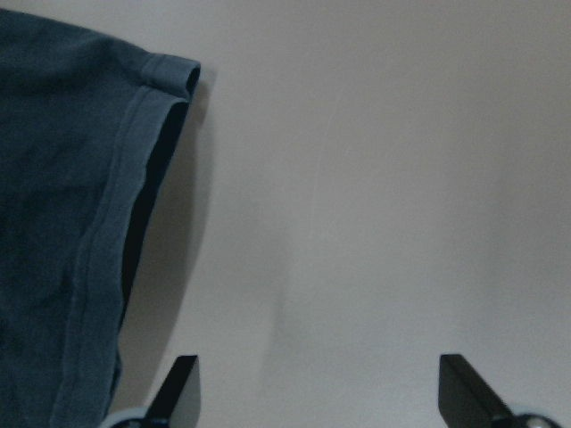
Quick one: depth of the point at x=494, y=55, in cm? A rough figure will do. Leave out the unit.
28

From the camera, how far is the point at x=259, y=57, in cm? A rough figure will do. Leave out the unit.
25

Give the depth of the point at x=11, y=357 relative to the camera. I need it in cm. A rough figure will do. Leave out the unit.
19

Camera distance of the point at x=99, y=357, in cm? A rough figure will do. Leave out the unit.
19

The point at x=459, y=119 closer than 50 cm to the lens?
yes

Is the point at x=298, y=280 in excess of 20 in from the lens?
no

